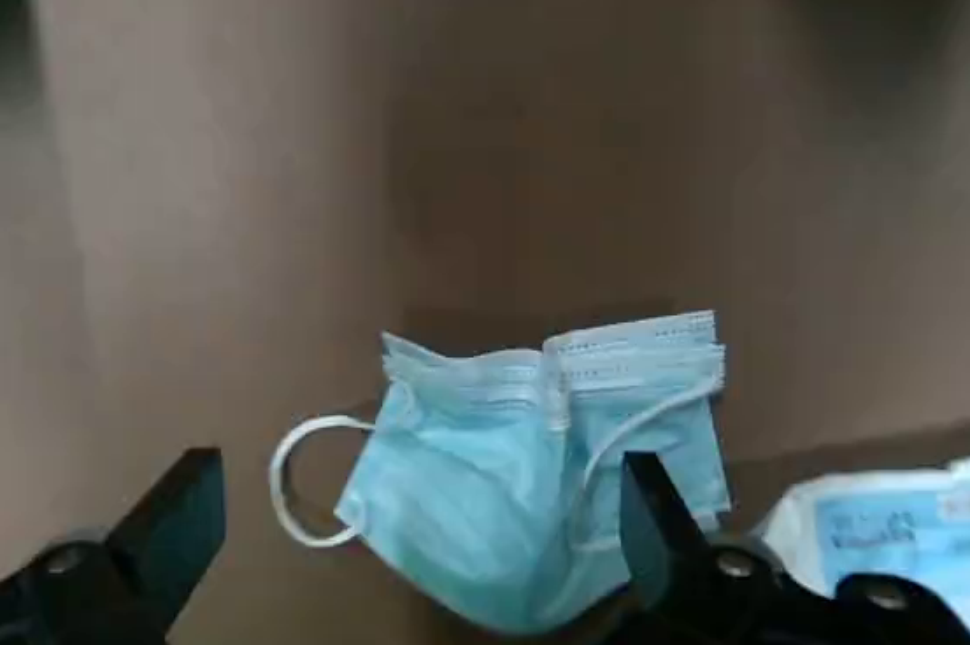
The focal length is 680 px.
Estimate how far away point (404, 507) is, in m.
0.236
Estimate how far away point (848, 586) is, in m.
0.092
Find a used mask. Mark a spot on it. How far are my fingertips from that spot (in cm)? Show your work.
Where the fingertips would meet: at (426, 461), depth ≈ 15.6 cm
Used mask: at (481, 489), depth ≈ 23.3 cm
Forward = object depth - fingertip depth = 23.3 - 15.6 = 7.7 cm
Right of the fingertips ≈ 1.5 cm
Down from the fingertips ≈ 3.5 cm
Distance = √(forward² + right² + down²) = √(7.7² + 1.5² + 3.5²) = 8.6 cm
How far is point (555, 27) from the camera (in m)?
0.211
